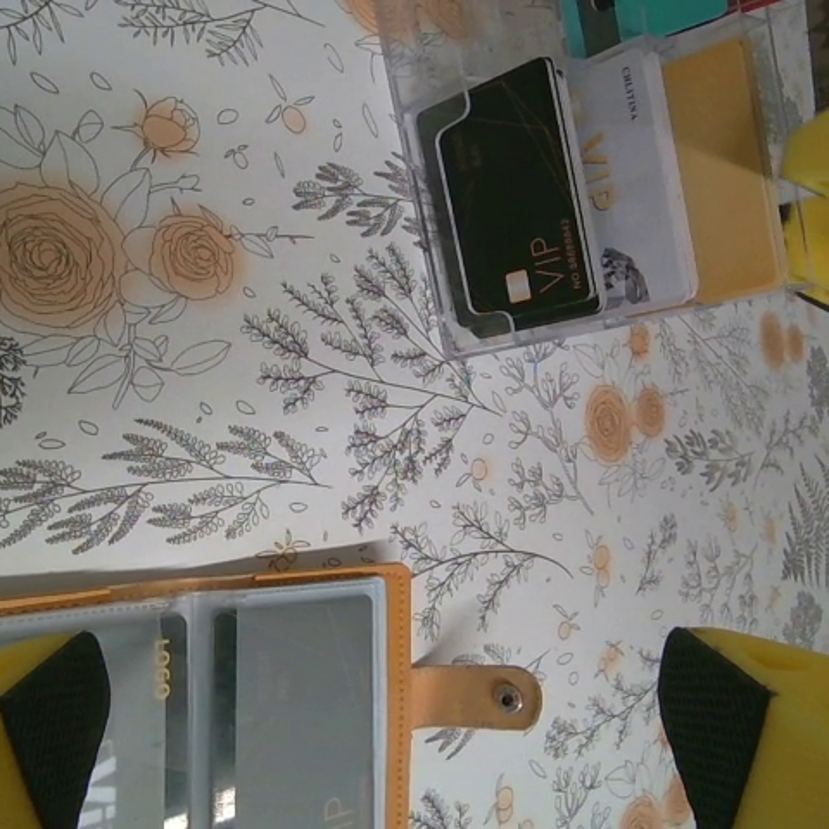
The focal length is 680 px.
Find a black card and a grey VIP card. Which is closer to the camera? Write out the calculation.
Black card: at (498, 164), depth ~ 24.4 cm
Grey VIP card: at (303, 651), depth ~ 20.1 cm
Comparison: 20.1 < 24.4
Closer: grey VIP card
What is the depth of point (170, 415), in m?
0.196
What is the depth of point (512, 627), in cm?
27.9
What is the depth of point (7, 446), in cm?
16.9
